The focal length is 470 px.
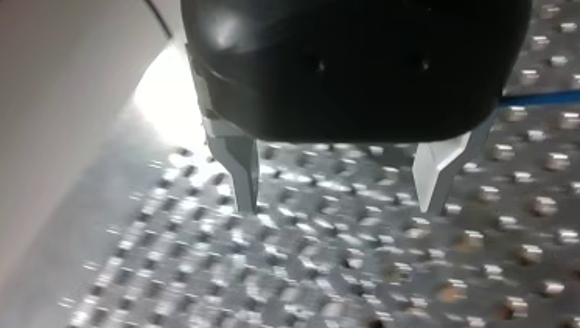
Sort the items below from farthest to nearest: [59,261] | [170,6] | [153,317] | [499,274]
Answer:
[170,6], [59,261], [153,317], [499,274]

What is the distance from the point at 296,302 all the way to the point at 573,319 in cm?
9.7

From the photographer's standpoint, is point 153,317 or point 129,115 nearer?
point 153,317

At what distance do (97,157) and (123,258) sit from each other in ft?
0.25

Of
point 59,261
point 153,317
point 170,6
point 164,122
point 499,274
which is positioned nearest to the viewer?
point 499,274

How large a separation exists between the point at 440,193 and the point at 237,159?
0.07 metres

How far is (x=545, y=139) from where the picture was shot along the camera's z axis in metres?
0.19

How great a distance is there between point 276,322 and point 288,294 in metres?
0.01

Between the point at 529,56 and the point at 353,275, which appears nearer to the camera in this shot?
the point at 353,275

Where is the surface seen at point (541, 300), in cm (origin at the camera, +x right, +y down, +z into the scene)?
(8.5, 4.6, 15.6)

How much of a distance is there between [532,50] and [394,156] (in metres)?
0.08

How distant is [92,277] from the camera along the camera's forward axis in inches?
9.05

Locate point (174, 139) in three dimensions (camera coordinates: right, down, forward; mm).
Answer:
(-63, -14, 263)

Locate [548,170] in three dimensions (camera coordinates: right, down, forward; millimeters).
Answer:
(98, 2, 178)

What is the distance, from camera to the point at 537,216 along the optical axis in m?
0.17

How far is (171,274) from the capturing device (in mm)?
214

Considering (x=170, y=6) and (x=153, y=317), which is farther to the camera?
(x=170, y=6)

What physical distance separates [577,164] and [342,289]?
0.10 metres

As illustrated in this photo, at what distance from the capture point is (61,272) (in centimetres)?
23.9

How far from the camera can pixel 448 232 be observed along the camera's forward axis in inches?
7.06

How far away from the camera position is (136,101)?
0.29 meters

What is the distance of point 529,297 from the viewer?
157 millimetres

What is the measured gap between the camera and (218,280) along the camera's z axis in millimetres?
204
